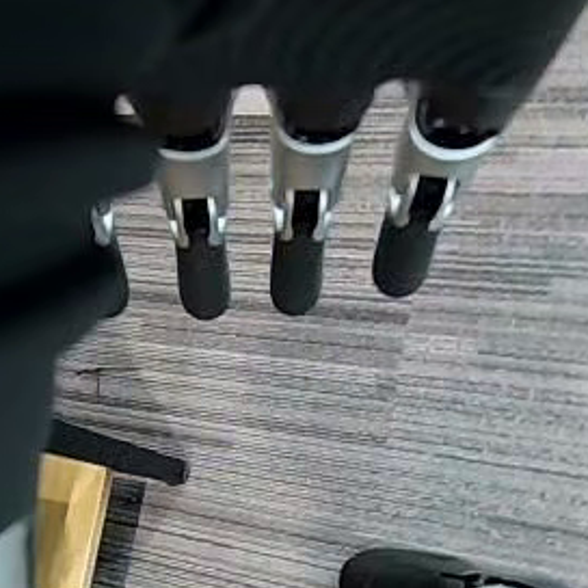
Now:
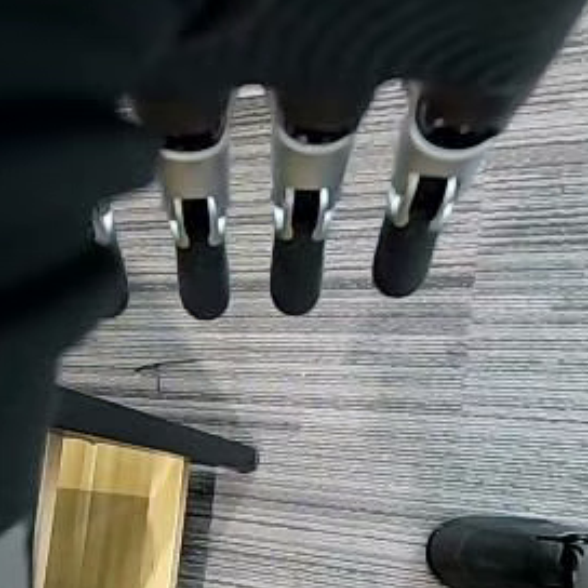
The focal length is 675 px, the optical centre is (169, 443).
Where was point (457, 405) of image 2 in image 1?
[382, 437]
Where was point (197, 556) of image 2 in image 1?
[120, 565]
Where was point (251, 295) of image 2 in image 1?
hidden
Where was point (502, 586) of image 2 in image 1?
out of view
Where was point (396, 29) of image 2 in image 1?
on the gripper
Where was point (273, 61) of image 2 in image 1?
on the gripper
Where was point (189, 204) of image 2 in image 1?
on the gripper
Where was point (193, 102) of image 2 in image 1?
on the gripper
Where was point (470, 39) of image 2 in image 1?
on the gripper
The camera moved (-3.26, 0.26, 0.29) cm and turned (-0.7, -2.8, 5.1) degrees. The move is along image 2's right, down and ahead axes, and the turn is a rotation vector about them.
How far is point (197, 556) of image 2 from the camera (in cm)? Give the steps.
In image 1: (120, 565)
Lens distortion: small
Corrected for the turn = (120, 565) rotated by (0.7, 2.8, -5.1) degrees = (164, 559)
Disparity in x = 164 − 197 = -33 px
Pixels from centre = 164 − 169 = -5 px
Depth = (focal length × move right − pixels from centre × move ahead) ÷ disparity = (675 × (-3.26) − (-5) × 0.29) ÷ (-33) = (-2200.5 − (-1.45)) ÷ (-33) = -2199.05 ÷ (-33) = 66.6 cm
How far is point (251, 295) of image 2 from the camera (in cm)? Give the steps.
In image 1: hidden, so can't triangulate
Depth ≈ 67.1 cm
